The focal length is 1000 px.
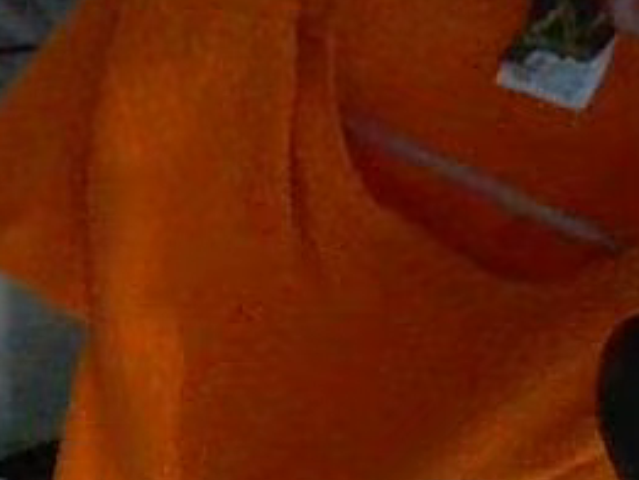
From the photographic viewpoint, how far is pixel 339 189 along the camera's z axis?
1.143 feet

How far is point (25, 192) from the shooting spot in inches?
16.09

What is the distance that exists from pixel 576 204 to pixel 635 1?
6.7 cm

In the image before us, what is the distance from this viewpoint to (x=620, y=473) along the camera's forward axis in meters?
0.102

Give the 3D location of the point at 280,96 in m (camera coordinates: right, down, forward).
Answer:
(-0.014, -0.048, 0.341)

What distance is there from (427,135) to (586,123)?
0.170 ft

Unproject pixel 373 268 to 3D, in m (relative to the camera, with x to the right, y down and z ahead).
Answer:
(0.018, 0.010, 0.353)

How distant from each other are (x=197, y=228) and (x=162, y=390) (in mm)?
72

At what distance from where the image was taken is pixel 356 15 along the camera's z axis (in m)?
0.335

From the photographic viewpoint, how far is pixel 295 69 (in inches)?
13.33

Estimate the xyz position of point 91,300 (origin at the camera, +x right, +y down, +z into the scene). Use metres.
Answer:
(-0.092, 0.024, 0.393)

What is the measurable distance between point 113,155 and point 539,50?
0.151 metres

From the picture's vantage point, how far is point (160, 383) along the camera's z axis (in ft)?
1.289

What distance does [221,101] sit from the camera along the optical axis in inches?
13.74

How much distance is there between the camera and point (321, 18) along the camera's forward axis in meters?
0.333

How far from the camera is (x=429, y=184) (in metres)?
0.346

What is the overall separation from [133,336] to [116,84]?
9.9 cm

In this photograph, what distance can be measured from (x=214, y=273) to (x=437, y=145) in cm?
9.5
